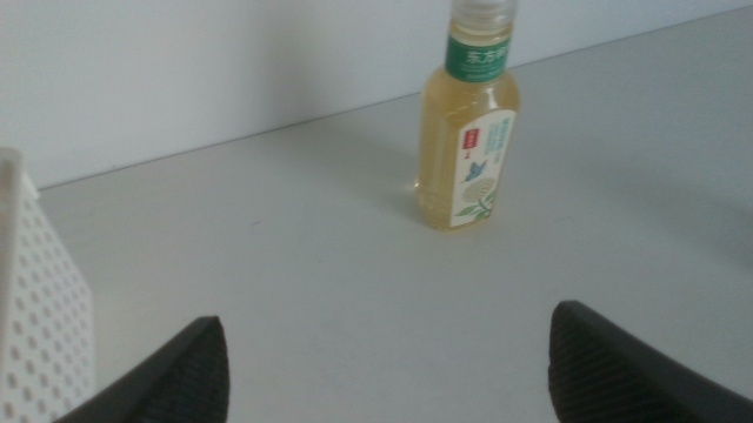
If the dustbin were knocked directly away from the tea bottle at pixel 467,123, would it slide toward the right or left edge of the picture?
left

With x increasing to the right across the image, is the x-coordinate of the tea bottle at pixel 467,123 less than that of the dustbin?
no

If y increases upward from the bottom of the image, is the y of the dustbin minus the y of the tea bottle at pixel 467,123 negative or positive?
negative

